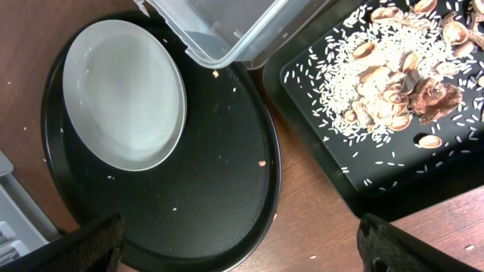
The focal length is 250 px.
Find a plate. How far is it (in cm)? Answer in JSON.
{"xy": [125, 98], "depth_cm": 32.4}
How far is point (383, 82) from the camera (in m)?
0.227
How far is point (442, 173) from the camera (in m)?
0.227
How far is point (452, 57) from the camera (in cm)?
20.8
